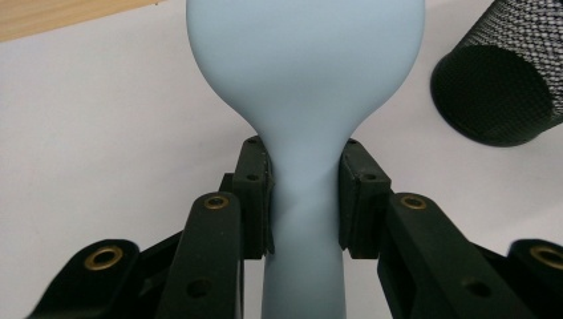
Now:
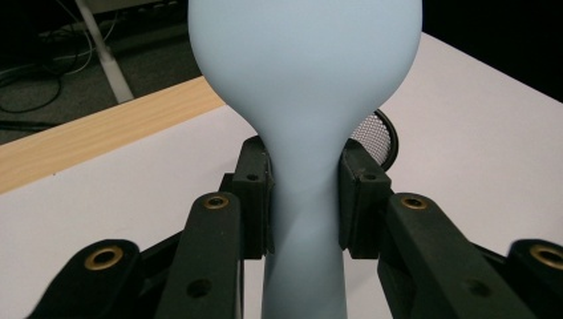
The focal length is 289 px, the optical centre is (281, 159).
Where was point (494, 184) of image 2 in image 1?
out of view
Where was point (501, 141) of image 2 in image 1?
out of view
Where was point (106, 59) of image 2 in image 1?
out of view
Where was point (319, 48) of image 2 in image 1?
moved
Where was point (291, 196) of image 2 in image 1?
moved
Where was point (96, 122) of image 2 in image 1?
out of view
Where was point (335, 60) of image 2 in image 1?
moved
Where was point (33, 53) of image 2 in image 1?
out of view
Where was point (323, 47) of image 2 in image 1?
moved
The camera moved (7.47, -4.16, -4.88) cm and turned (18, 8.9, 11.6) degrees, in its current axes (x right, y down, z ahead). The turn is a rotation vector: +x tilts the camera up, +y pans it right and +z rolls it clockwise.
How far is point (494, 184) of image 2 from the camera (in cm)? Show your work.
Same point in image 1: out of view, so can't triangulate
Estimated depth ≈ 31.3 cm
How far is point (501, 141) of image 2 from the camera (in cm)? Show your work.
Same point in image 1: out of view, so can't triangulate
Estimated depth ≈ 35.3 cm
